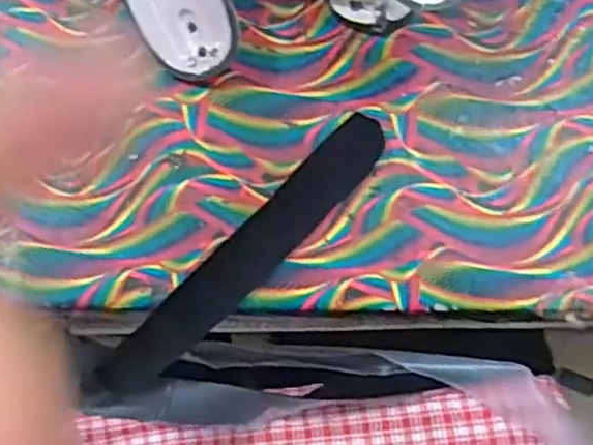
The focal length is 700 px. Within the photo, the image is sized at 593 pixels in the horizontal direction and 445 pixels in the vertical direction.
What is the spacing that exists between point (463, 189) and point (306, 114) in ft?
0.269

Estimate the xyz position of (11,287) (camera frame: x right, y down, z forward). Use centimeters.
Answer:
(-13.1, 3.0, 31.6)

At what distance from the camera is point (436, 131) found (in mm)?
335

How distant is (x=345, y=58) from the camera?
0.343m

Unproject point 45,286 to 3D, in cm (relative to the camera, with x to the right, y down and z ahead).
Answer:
(-11.5, 2.9, 31.3)

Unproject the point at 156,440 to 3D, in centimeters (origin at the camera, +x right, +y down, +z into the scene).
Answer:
(-8.0, 12.5, 39.8)

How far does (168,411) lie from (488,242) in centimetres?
20.3

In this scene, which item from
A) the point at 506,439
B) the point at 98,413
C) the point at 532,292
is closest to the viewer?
the point at 532,292

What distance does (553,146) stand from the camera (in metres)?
0.333

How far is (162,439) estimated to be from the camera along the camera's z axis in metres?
0.398

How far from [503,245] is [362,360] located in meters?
0.100

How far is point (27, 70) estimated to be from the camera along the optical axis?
1.116 ft

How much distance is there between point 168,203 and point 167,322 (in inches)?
2.19

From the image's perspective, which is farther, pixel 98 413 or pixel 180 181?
pixel 98 413

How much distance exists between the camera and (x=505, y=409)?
1.197 ft

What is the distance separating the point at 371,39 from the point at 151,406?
9.20 inches

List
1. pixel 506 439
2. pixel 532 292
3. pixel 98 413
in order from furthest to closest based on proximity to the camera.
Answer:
pixel 98 413 > pixel 506 439 > pixel 532 292

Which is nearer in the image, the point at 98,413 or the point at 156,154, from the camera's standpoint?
the point at 156,154

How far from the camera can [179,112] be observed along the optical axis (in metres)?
0.334

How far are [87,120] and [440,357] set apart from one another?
21.3cm

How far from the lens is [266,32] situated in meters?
0.344

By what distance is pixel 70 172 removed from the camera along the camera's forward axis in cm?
32.5

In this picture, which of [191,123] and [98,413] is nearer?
[191,123]
